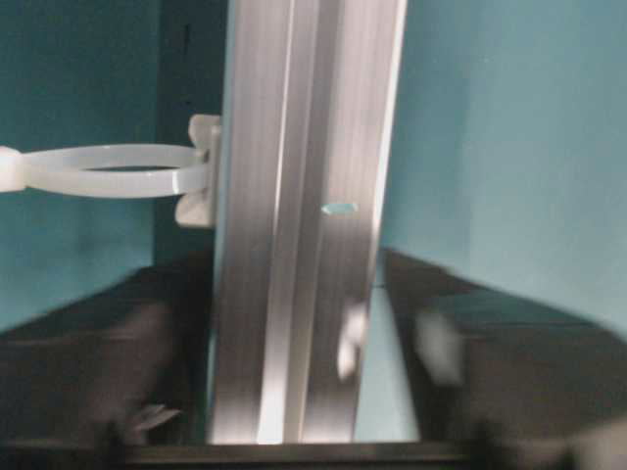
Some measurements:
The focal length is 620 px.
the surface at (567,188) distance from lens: 17 centimetres
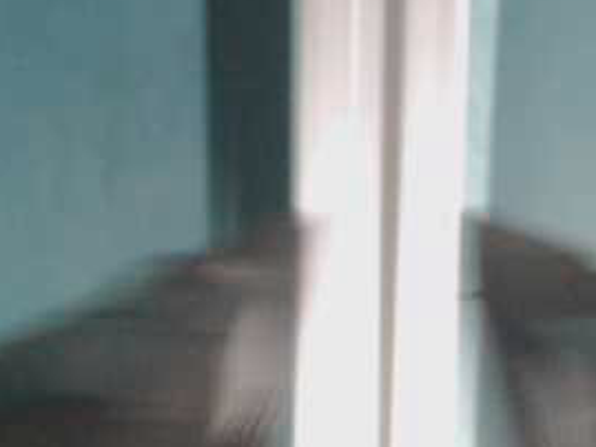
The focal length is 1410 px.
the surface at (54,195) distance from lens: 31 centimetres
